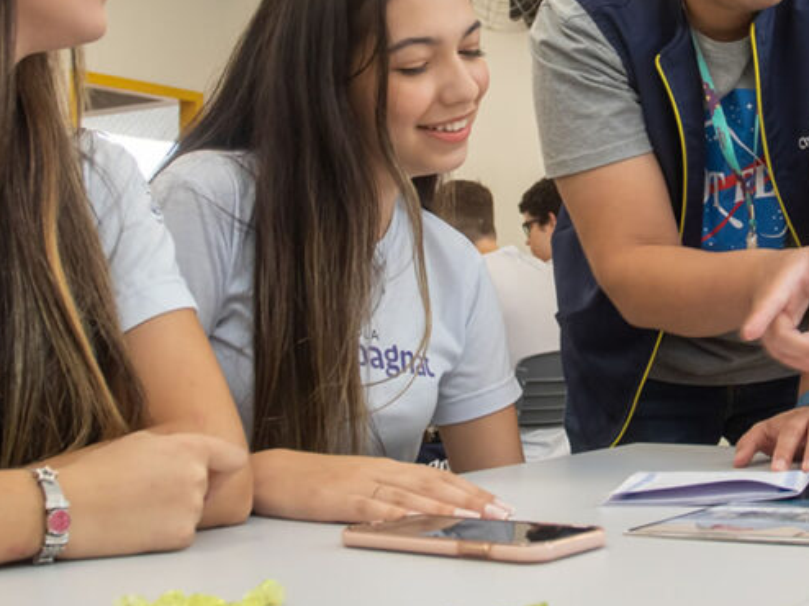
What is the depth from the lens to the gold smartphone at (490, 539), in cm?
85.9
